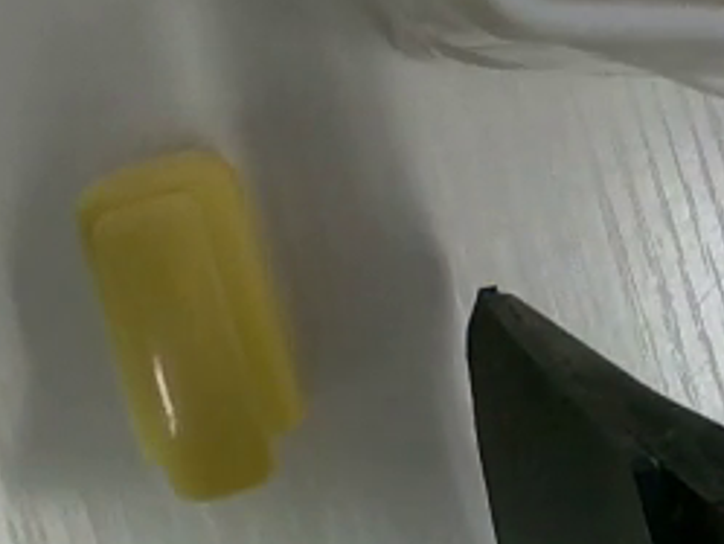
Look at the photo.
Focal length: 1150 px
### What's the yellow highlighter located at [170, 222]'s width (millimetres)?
Approx. 23 millimetres.

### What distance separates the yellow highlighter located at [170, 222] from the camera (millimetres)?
Approx. 156 millimetres.

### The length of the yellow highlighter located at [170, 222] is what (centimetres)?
Approx. 4.7 centimetres.

